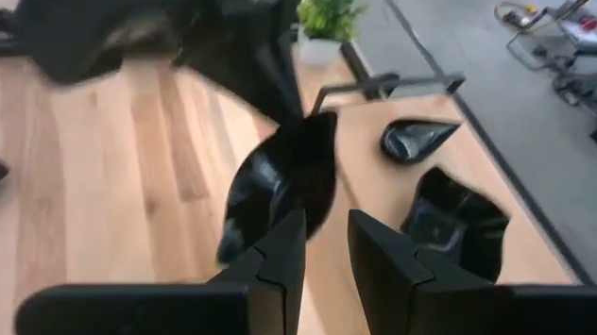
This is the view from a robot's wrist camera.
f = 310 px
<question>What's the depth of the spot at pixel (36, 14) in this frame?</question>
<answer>11.2 cm.</answer>
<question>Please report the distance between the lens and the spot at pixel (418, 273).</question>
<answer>6.3 cm.</answer>
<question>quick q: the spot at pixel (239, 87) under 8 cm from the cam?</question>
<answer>No.</answer>
